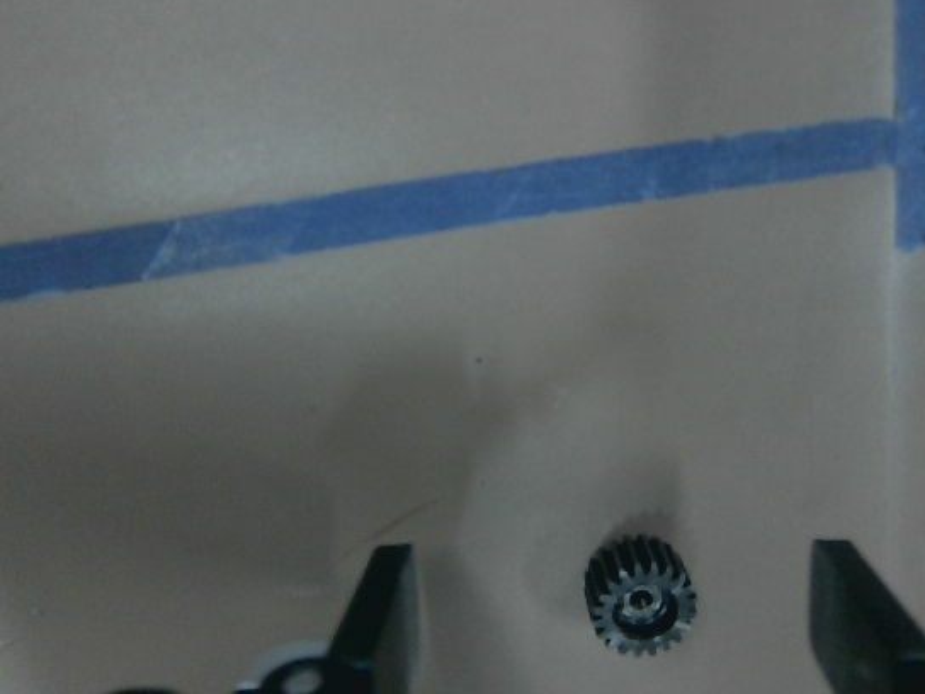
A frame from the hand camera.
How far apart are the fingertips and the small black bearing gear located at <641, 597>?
Around 0.01 m
